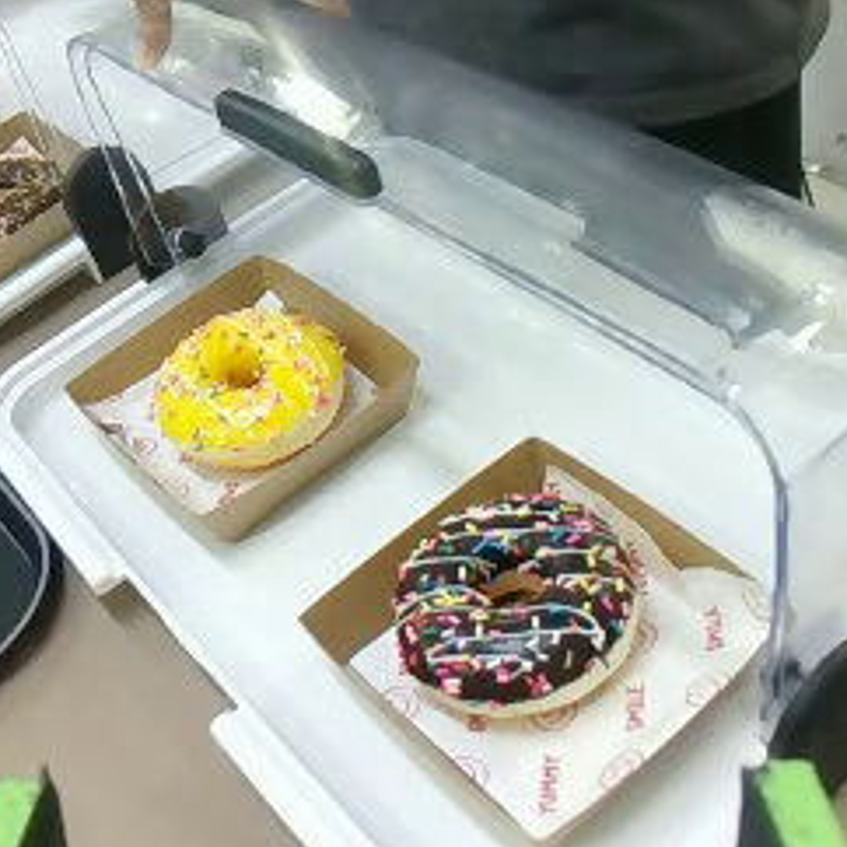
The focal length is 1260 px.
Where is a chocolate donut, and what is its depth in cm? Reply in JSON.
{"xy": [516, 600], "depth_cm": 45.8}
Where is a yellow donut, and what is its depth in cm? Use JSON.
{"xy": [253, 383], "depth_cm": 60.8}
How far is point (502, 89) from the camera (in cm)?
43.4
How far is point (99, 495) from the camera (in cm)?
59.8
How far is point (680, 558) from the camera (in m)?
0.470
